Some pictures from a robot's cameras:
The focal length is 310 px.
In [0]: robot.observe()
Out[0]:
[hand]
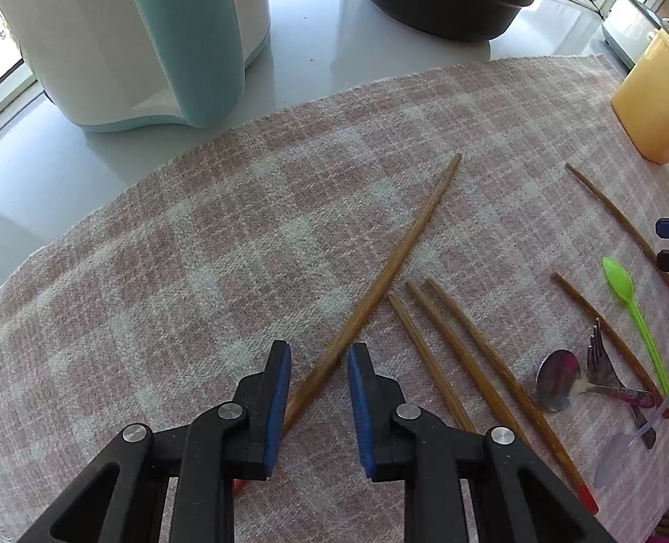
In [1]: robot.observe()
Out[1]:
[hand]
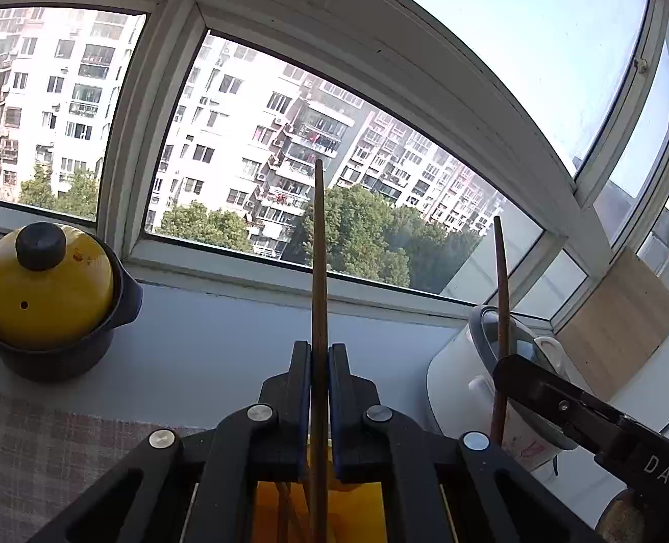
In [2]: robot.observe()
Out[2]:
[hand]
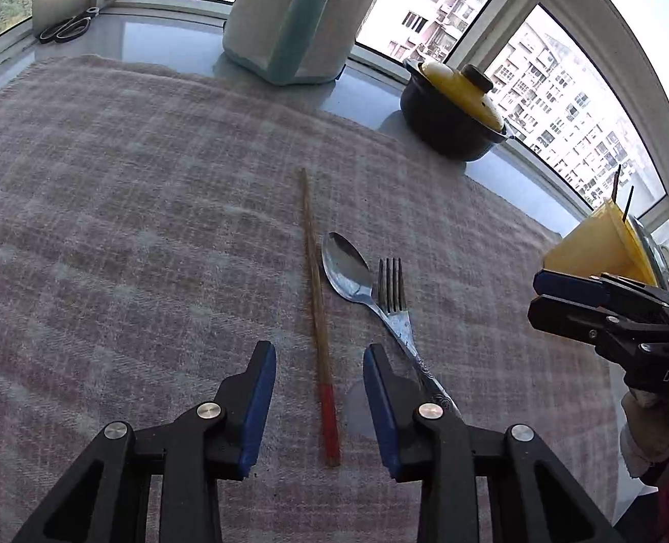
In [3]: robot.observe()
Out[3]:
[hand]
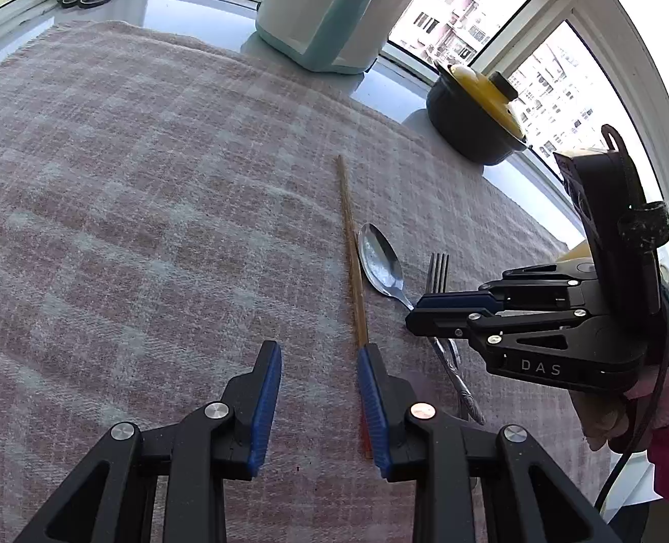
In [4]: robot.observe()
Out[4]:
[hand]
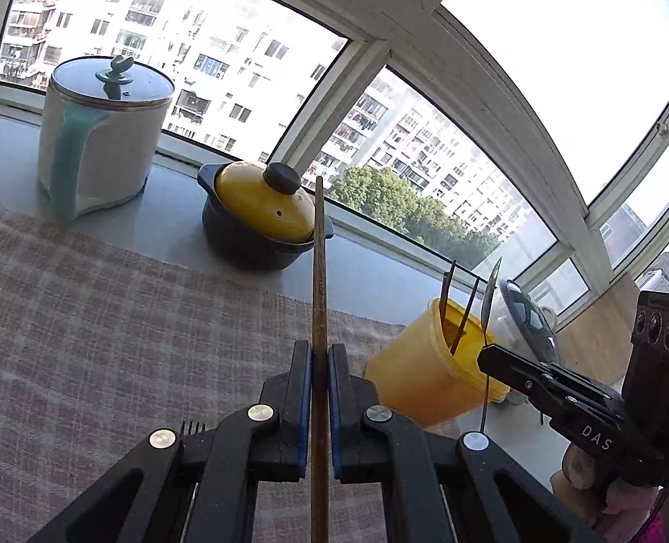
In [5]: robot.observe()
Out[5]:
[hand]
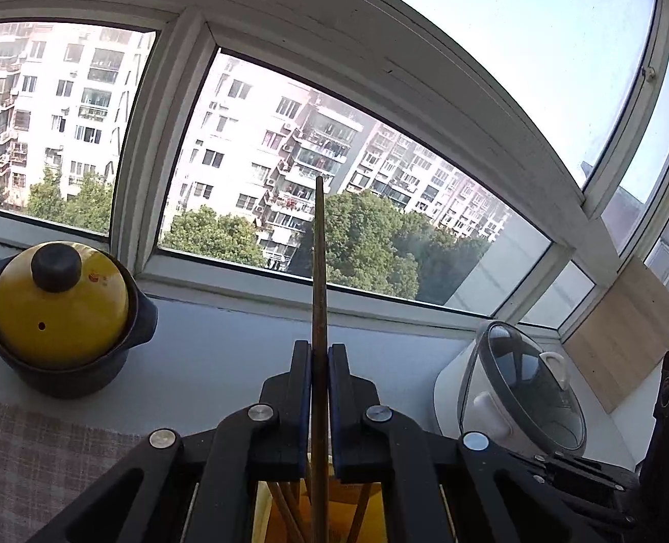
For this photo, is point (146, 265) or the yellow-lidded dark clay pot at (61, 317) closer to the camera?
yellow-lidded dark clay pot at (61, 317)
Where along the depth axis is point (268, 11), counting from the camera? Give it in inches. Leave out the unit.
8.1
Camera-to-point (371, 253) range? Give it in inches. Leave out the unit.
20.9
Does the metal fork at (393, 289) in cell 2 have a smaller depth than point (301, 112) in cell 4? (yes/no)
Yes
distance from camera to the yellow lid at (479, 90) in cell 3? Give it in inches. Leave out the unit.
12.7
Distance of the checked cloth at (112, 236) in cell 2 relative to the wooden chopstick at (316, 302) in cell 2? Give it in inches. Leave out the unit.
5.4
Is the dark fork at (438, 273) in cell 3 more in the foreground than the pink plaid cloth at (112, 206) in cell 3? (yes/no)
No
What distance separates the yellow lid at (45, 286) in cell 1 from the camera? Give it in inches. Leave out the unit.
6.6
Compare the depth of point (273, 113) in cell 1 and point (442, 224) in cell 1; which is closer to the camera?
point (273, 113) in cell 1
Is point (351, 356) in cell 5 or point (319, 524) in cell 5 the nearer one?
point (319, 524) in cell 5
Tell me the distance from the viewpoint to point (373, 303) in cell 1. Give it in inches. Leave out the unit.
22.6
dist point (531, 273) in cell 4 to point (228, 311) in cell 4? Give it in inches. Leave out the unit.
39.4
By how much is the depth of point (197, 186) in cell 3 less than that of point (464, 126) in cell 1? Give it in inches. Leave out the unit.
7.2
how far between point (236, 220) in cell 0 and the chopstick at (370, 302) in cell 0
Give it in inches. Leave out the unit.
3.0
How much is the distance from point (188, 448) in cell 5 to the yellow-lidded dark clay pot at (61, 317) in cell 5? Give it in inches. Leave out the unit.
8.3
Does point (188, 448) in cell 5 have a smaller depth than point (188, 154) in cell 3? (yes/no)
Yes
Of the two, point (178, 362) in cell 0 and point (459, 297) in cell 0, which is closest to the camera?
point (178, 362) in cell 0
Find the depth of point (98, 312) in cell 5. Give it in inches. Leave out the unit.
8.2
